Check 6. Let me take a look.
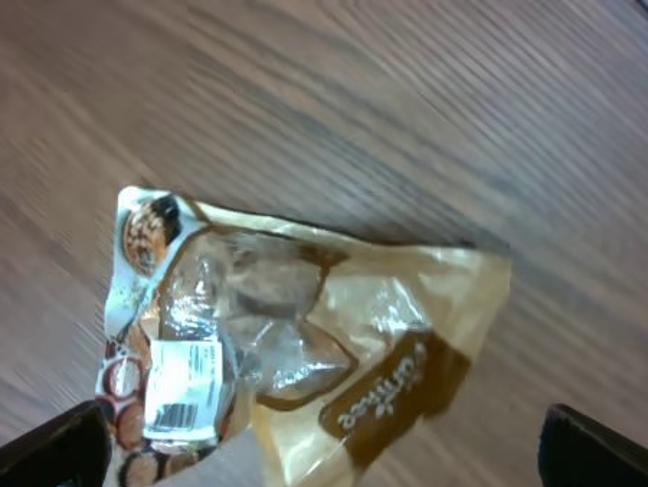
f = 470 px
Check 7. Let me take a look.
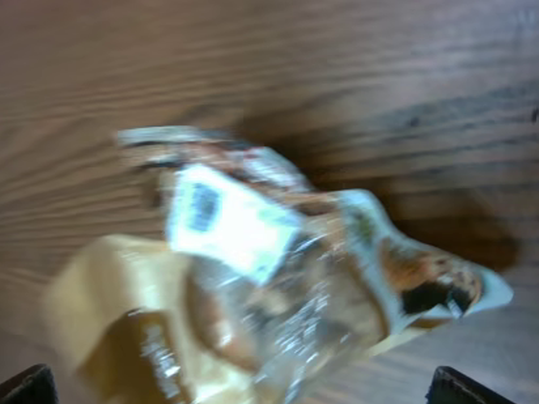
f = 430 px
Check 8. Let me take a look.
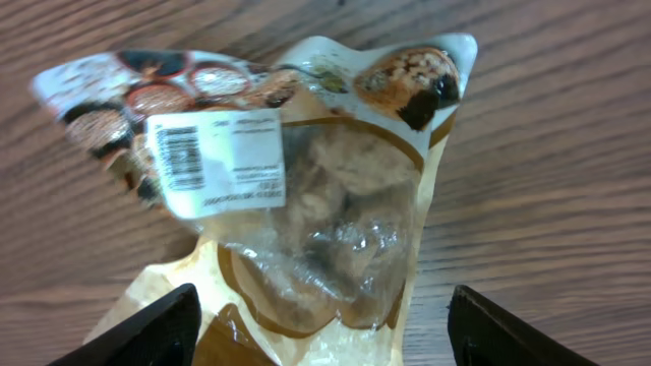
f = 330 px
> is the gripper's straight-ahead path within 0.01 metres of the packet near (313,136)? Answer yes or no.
No
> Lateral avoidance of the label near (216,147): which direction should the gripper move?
right
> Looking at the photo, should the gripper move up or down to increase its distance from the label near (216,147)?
down
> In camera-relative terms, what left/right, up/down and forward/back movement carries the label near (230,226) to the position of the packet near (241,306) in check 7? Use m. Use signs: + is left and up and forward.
(0.00, -0.03, 0.02)
